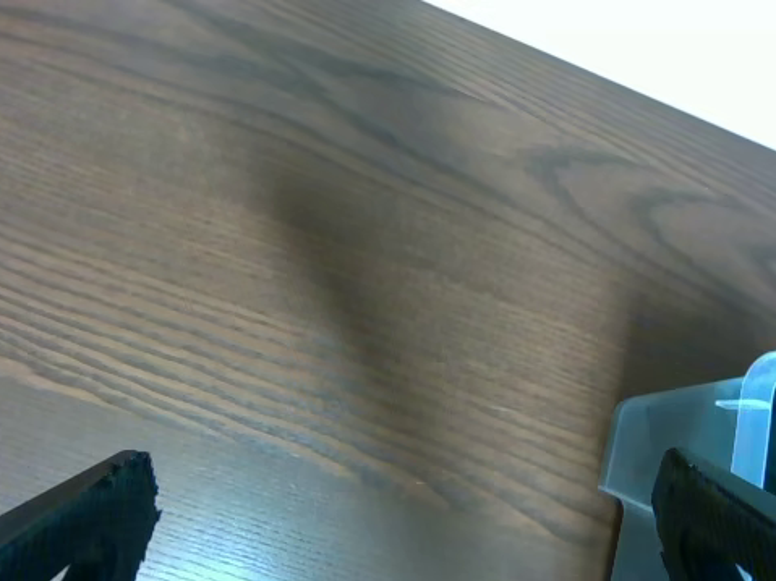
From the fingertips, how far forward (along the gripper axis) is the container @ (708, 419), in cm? 14.1 cm
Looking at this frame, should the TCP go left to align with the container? no
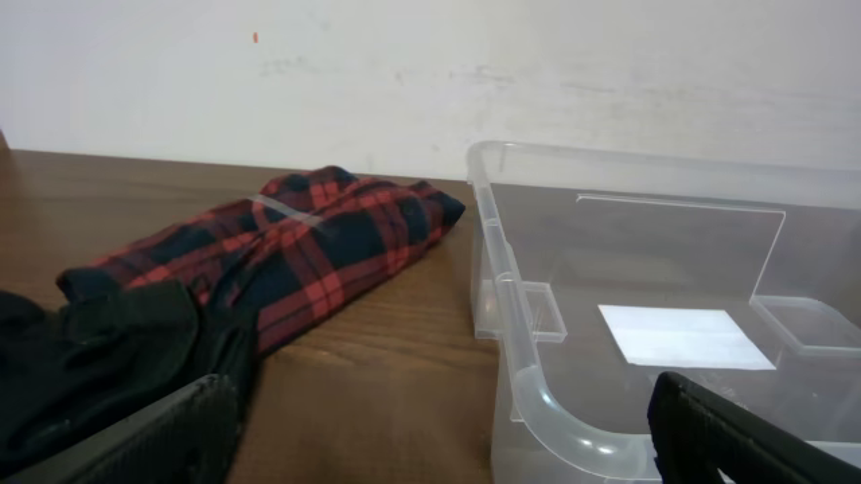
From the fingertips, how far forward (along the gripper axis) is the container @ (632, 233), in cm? 28.4 cm
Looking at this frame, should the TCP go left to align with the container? no
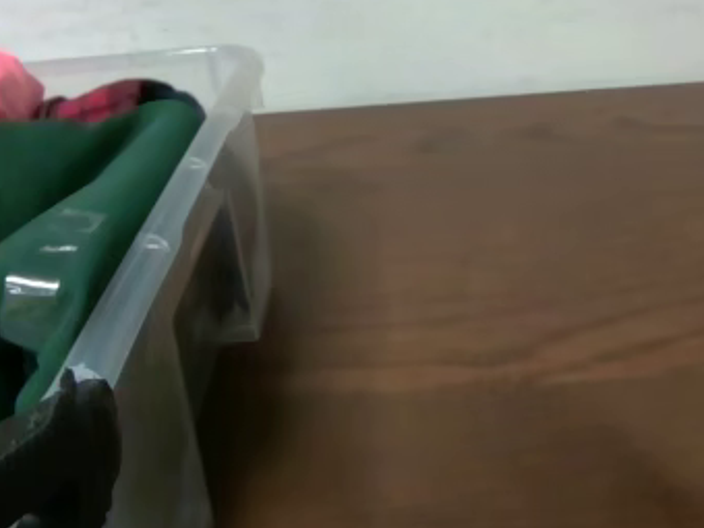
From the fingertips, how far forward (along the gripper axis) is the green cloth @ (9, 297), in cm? 8.3 cm
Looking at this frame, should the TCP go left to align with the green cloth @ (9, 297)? yes
